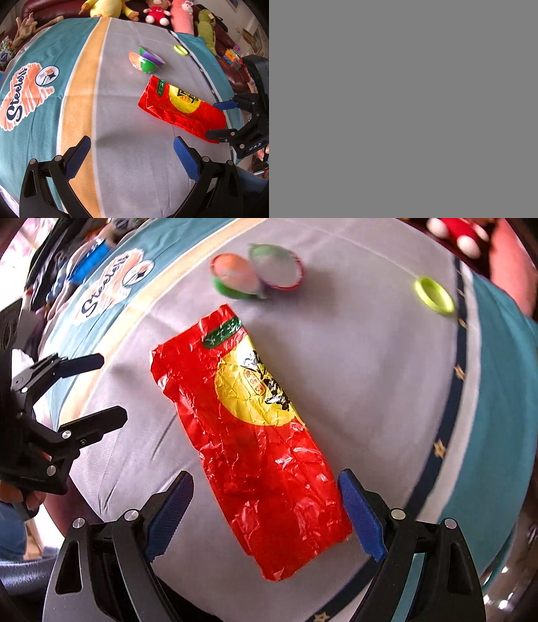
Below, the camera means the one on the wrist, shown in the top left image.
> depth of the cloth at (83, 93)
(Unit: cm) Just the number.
14.8
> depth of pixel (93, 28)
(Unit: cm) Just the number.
27.4
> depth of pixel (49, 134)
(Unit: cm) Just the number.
10.7
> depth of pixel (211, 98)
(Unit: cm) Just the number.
22.4
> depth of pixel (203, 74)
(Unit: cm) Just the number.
27.4
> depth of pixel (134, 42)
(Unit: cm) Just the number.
25.7
